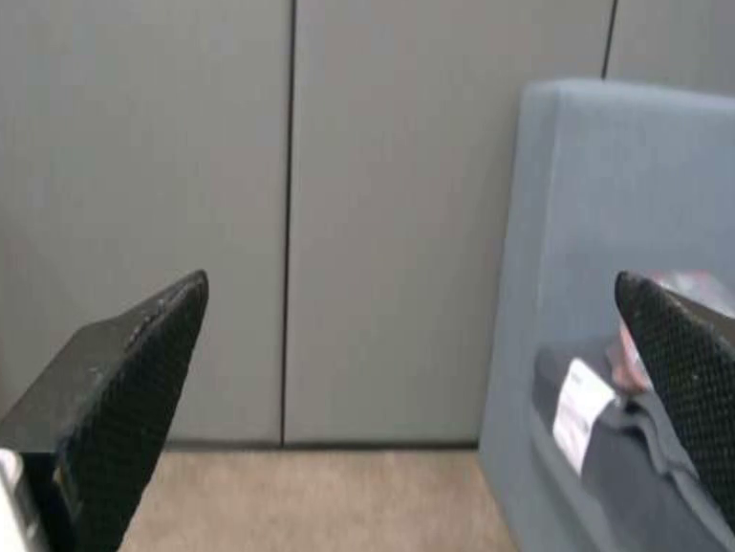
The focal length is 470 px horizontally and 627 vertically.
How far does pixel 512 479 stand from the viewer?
0.793 metres

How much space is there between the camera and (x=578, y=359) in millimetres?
640

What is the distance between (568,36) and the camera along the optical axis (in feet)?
2.651

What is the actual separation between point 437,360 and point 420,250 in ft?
0.567

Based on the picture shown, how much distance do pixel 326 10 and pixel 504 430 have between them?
624 mm

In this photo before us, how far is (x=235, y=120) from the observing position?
2.505ft

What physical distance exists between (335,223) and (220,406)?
0.338 metres

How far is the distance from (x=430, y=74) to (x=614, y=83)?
30.2 centimetres

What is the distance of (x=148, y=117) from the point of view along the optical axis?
2.443 feet

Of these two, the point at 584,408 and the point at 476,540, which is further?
the point at 476,540

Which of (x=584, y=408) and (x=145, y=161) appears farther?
(x=145, y=161)

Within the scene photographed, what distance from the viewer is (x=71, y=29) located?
0.702 metres

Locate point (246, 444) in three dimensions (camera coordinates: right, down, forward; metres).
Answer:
(-0.236, 0.245, 0.896)

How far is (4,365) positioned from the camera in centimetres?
80.2

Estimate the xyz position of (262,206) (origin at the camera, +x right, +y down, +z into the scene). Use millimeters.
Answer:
(-183, -90, 801)

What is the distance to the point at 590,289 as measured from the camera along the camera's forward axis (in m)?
0.759

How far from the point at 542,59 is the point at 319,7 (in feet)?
1.287

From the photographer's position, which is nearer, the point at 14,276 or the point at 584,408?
the point at 584,408

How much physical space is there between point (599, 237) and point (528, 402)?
0.234 metres

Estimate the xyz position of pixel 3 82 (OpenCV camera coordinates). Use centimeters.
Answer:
(-56.0, -22.3, 70.7)

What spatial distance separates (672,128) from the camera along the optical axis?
74.8 cm
